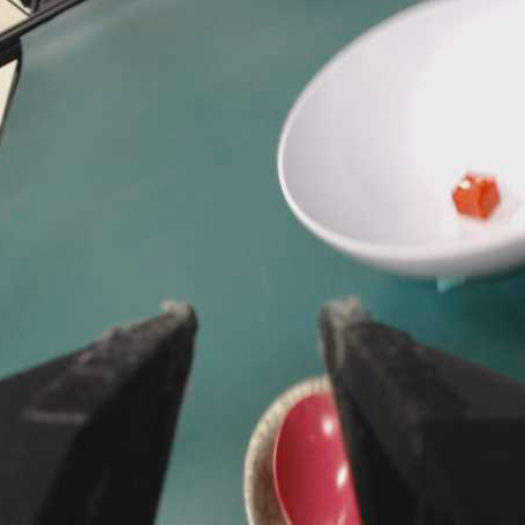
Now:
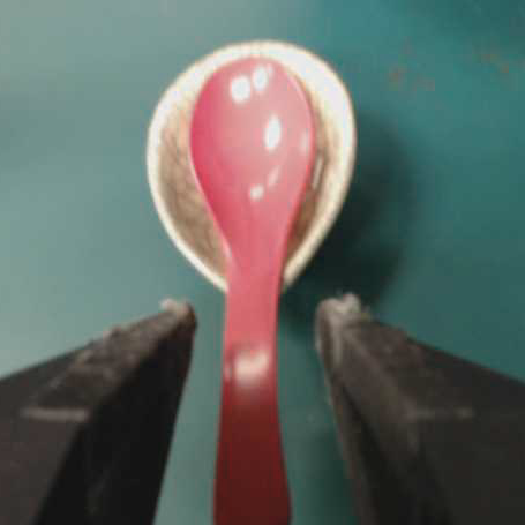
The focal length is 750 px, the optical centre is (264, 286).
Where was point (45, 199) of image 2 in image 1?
[176, 502]
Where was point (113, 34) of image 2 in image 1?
[229, 341]
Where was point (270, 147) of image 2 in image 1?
[337, 480]
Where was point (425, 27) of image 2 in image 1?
[483, 326]
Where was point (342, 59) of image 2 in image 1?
hidden
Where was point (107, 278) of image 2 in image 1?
out of view
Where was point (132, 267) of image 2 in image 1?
out of view
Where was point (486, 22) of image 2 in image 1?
out of view
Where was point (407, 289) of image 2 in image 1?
out of view
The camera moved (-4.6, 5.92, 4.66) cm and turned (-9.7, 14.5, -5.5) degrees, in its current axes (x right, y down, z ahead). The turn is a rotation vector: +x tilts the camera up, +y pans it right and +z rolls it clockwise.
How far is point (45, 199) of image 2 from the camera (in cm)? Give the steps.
Same point in image 1: (176, 502)
Lens distortion: small
Without the rotation = (176, 502) rotated by (9.7, -14.5, 5.5) degrees = (-36, 360)
Shift in y = 360 - 199 = 161 px
Pixels from centre = 360 - 286 = 74 px
Depth = (focal length · move down - pixels from centre · move ahead) / shift = (750 · 5.92 - 74 · 4.66) / 161 = (4440 - 344.84) / 161 = 4095.16 / 161 = 25.4 cm
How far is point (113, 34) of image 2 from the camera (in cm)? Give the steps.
Same point in image 1: (229, 341)
Lens distortion: small
Without the rotation = (229, 341) rotated by (9.7, -14.5, 5.5) degrees = (33, 200)
Shift in y = 200 - 34 = 166 px
Pixels from centre = 200 - 286 = -86 px
Depth = (focal length · move down - pixels from centre · move ahead) / shift = (750 · 5.92 - (-86) · 4.66) / 166 = (4440 - (-400.76)) / 166 = 4840.76 / 166 = 29.2 cm
